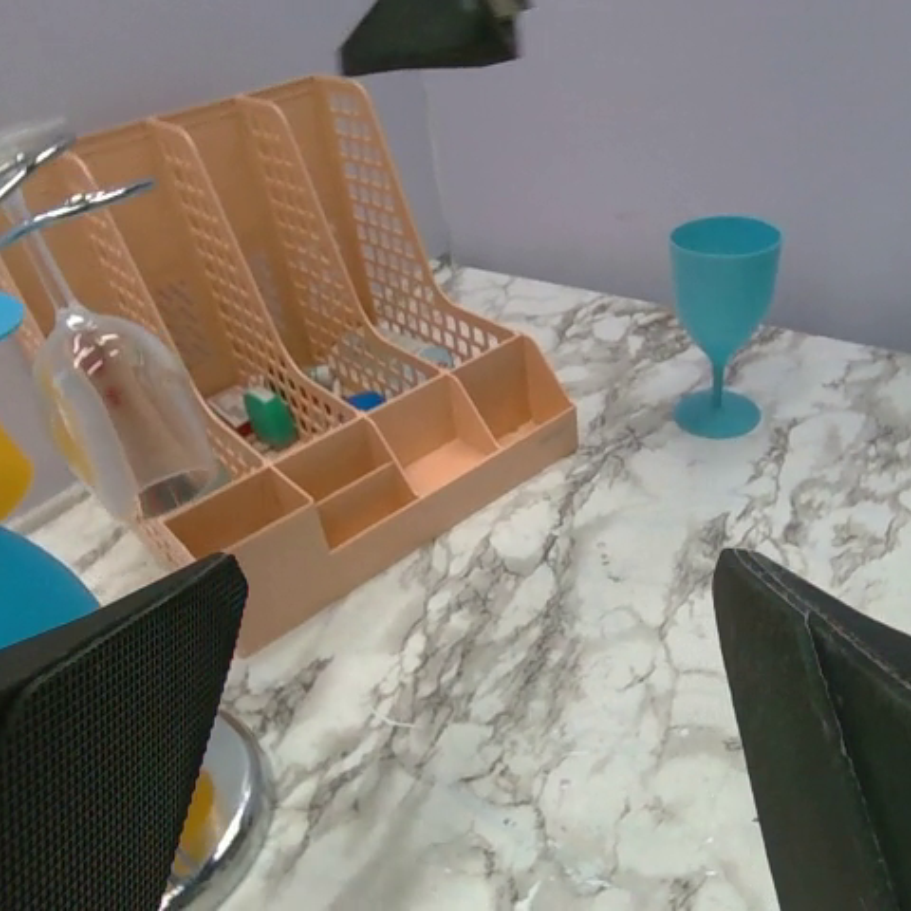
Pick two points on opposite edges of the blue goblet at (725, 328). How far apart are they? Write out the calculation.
True span ≈ 18.4 cm
Edge pixels: (725, 217), (725, 437)
Span in the image = 437 − 217 = 220 px
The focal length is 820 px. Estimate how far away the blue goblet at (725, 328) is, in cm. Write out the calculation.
Distance from the camera = focal length × true span / span in the image = 820 × 18.4 / 220 = 68.6 cm
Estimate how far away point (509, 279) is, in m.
1.002
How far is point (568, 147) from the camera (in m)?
0.927
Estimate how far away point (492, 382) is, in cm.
69.3
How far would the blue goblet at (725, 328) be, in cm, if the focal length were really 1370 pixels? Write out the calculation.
Distance from the camera = focal length × true span / span in the image = 1370 × 18.4 / 220 = 114.6 cm
